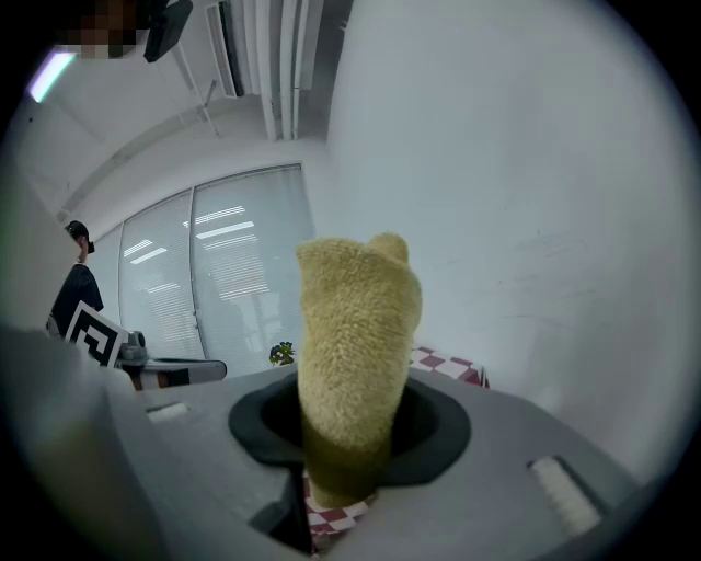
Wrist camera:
Straight-line distance, point (445, 287) to point (218, 253), in centimetres? Return JSON.
=> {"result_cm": 150.3}
Guess how far point (445, 287) is from the lens. Use centimetres. Return JSON.
=> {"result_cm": 47.7}
Of point (265, 199) and point (237, 365), which one is farther from the camera? Return JSON.
=> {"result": "point (265, 199)"}
which one closer to camera, point (285, 179) or point (471, 237)? Return JSON.
=> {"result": "point (471, 237)"}
What's the distance from my viewpoint to point (243, 250), in centimetres? Return JSON.
=> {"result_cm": 115.0}
Estimate the distance between the camera and point (218, 253). Use centimetres. Return JSON.
=> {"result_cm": 109.6}
How distant is point (237, 365) from point (285, 179), in centimetres? Return JSON.
=> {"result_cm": 159.9}
Measure point (471, 237) to point (243, 250), straight line. Use centimetres. Return JSON.
=> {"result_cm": 140.0}
